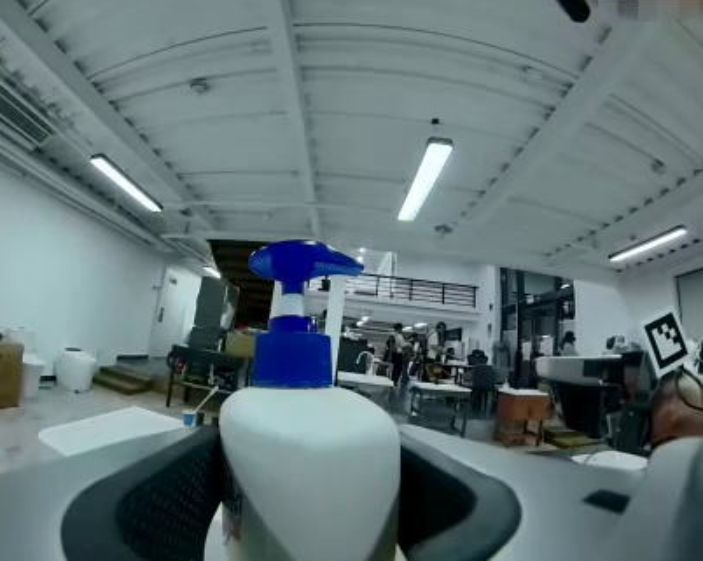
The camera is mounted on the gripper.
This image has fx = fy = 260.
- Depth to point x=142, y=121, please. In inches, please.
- 70.0 inches
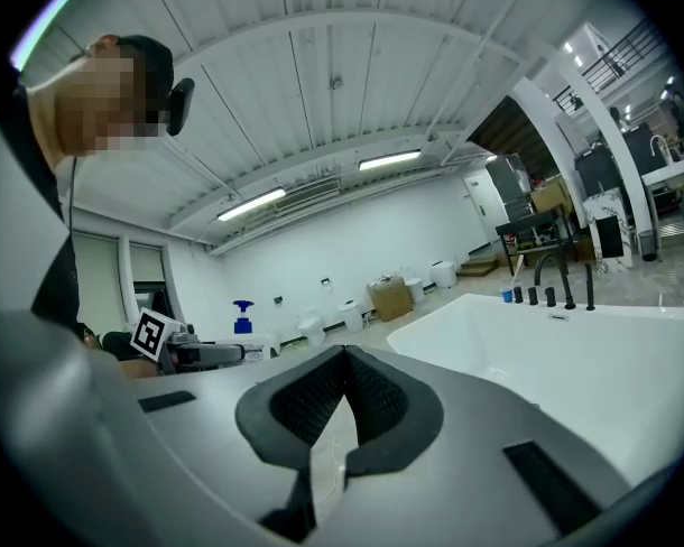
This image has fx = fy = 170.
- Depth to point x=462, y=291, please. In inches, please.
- 102.9 inches
